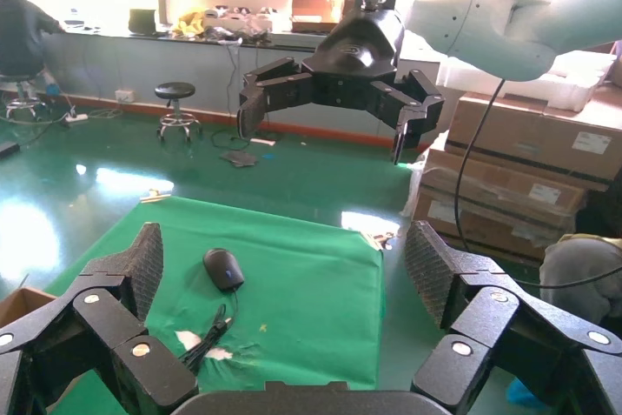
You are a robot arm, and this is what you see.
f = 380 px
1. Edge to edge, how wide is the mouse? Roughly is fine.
6 centimetres
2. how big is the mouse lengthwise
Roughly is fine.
9 centimetres
